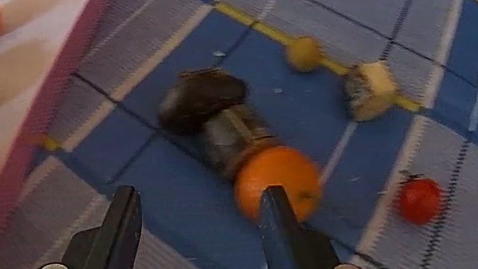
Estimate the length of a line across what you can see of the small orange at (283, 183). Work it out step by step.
True size: about 4.2 cm
Edges: (234, 184), (319, 183)
Size in pixels = sqrt((319 - 234)^2 + (184 - 183)^2) = 85 px
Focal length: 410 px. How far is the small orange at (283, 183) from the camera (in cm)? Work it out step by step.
Depth = focal length * true size / size in pixels = 410 * 4.2 / 85 = 20.3 cm
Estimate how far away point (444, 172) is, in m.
0.22
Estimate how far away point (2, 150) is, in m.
0.23
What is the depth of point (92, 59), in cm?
27.6
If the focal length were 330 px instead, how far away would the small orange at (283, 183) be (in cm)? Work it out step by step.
Depth = focal length * true size / size in pixels = 330 * 4.2 / 85 = 16.3 cm
